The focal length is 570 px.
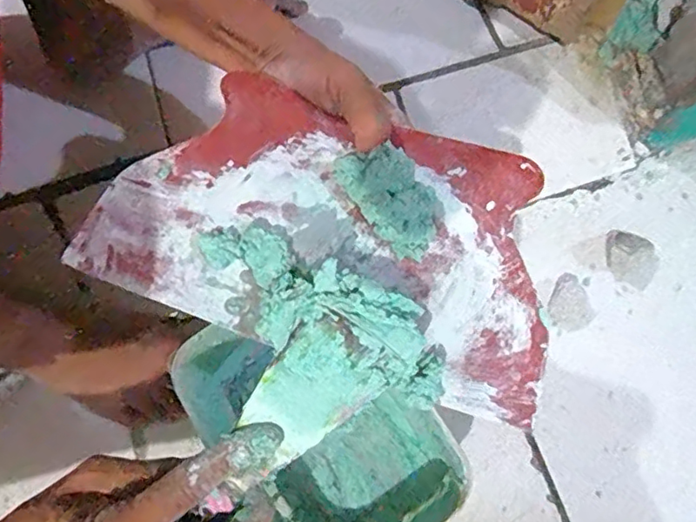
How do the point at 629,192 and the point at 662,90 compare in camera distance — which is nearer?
the point at 662,90

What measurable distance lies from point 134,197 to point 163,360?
0.223m

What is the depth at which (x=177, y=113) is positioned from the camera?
0.512 m

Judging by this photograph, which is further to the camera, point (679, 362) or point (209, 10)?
point (679, 362)

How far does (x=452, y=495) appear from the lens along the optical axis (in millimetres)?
424

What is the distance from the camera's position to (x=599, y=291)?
0.479 metres

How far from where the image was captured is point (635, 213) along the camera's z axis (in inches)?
19.71

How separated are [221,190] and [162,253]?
0.042 metres

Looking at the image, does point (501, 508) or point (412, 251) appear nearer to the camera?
point (412, 251)

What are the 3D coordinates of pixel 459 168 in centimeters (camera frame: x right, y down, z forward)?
(6.1, -5.0, 30.5)

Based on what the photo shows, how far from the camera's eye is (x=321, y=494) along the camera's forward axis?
1.433 ft

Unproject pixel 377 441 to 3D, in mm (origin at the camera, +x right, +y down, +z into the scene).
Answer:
(23, 143, 449)

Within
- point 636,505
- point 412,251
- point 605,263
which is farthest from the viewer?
point 605,263

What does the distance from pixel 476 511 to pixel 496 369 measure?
23.0cm

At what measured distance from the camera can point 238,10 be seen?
1.104 ft

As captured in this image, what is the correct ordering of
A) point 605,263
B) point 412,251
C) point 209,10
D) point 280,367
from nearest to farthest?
point 280,367 → point 412,251 → point 209,10 → point 605,263

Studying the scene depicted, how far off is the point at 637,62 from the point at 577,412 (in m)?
0.301

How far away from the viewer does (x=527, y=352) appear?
10.34 inches

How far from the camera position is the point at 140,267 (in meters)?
0.250

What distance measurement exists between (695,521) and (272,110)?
42.1 centimetres

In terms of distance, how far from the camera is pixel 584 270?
0.485m

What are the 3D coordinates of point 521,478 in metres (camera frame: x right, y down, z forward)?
(0.135, 0.169, 0.436)

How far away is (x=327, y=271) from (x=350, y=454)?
0.835 ft
